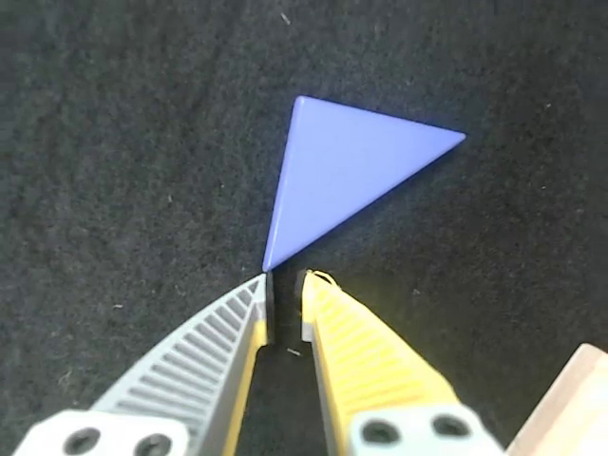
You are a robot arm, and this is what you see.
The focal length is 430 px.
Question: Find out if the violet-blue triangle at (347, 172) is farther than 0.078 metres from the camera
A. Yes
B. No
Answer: A.

